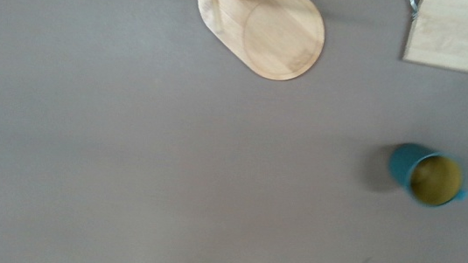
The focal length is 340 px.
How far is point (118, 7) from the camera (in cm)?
55.7
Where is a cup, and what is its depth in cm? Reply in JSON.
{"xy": [432, 177], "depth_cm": 55.8}
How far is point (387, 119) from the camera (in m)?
0.569
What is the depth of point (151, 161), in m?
0.616
